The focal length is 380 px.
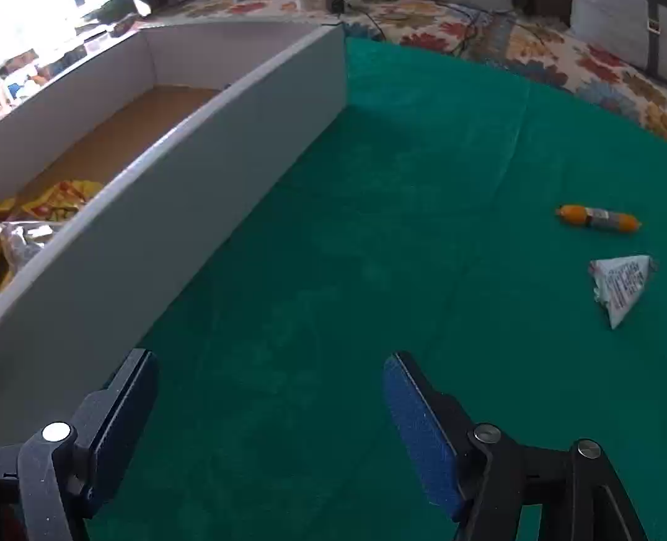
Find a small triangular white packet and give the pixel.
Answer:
(621, 286)

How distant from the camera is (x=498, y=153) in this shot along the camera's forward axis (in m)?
0.341

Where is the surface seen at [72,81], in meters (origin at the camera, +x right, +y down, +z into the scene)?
(-0.321, -0.243, 0.359)

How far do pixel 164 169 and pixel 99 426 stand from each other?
6.76 inches

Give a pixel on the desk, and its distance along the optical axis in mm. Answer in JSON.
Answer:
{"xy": [397, 229], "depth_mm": 285}

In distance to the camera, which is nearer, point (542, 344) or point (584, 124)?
point (542, 344)

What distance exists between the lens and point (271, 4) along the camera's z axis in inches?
39.55

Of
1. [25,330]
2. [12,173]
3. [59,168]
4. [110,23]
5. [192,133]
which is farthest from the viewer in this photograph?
[110,23]

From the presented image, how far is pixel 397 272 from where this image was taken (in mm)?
260

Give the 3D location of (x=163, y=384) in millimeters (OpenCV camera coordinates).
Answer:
(-102, 72, 212)

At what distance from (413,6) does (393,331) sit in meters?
1.092

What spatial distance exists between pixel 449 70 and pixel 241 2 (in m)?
1.026

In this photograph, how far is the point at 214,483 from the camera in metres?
0.177

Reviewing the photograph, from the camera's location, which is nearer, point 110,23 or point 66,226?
point 66,226

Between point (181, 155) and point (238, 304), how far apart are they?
104mm

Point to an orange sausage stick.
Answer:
[598,218]

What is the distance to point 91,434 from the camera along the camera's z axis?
0.210 ft

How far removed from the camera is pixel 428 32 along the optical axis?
2.491ft

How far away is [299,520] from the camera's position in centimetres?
16.5

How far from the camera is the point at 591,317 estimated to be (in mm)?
229
